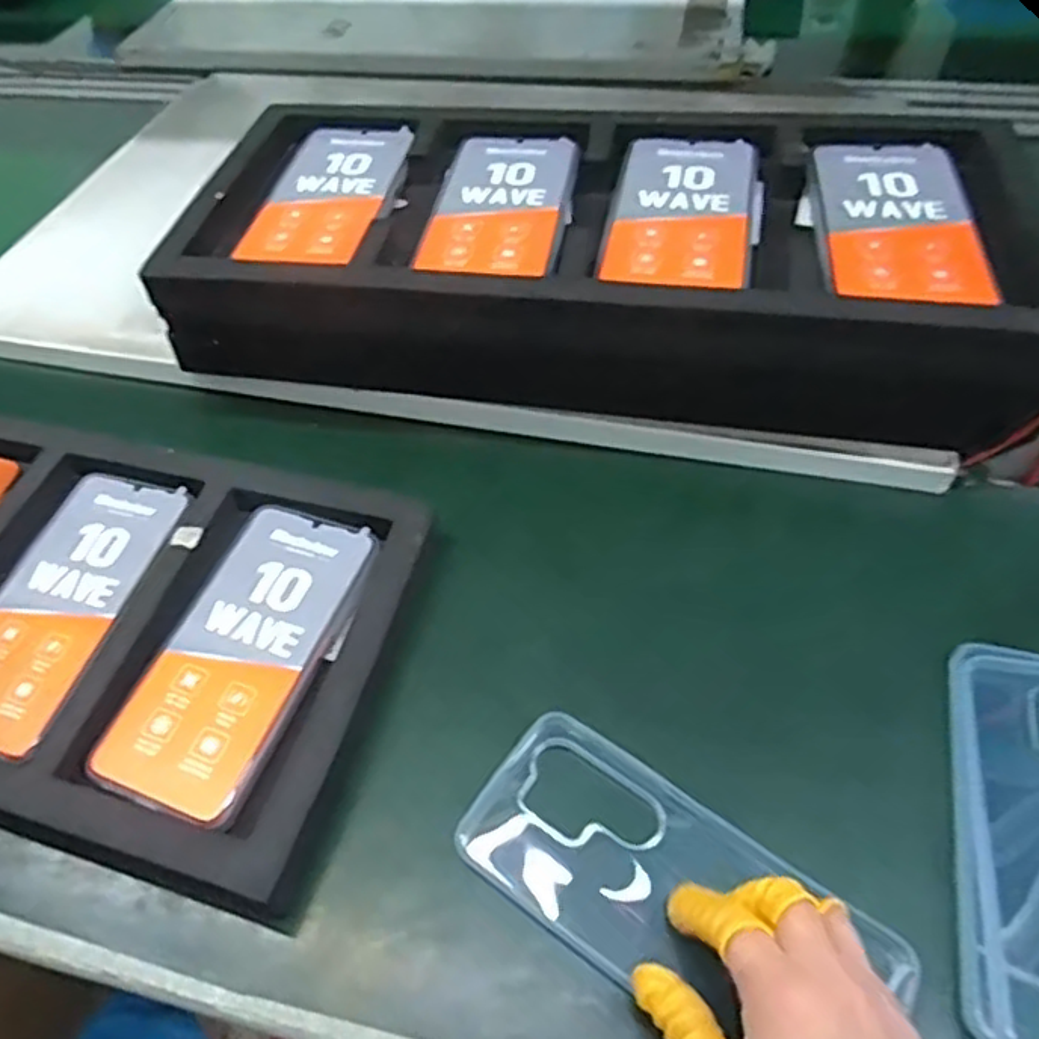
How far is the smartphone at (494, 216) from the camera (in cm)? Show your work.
Opposite edges: (412, 267), (575, 143)
Actual size across the view ≈ 12.6 cm
Apparent size = sqrt((575 - 412)^2 + (267 - 143)^2) = 205 px
Focal length ≈ 850 px
Depth = focal length * actual size / apparent size = 850 * 12.6 / 205 = 52.2 cm
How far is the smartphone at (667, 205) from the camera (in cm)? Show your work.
Opposite edges: (608, 216), (756, 216)
Actual size across the view ≈ 8.6 cm
Apparent size = 756 - 608 = 148 px
Depth = focal length * actual size / apparent size = 850 * 8.6 / 148 = 49.4 cm
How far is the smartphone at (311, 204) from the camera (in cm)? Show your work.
Opposite edges: (231, 257), (409, 128)
Actual size across the view ≈ 14.2 cm
Apparent size = sqrt((409 - 231)^2 + (257 - 128)^2) = 220 px
Depth = focal length * actual size / apparent size = 850 * 14.2 / 220 = 54.9 cm
